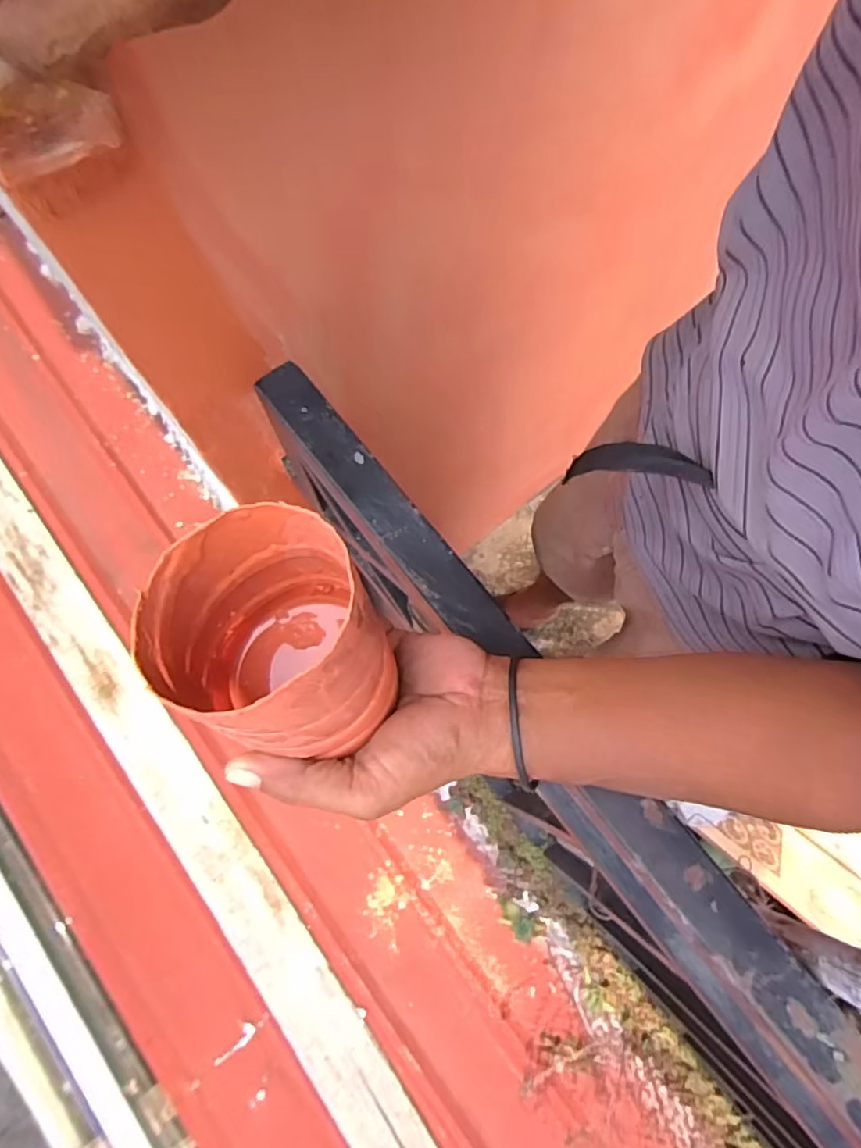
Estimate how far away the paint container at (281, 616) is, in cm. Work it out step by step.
Edge pixels: (130, 644), (392, 644)
Physical size ≈ 11.8 cm
Size in the image = 392 - 130 = 262 px
Focal length ≈ 590 px
Depth = focal length · physical size / size in the image = 590 · 11.8 / 262 = 26.6 cm
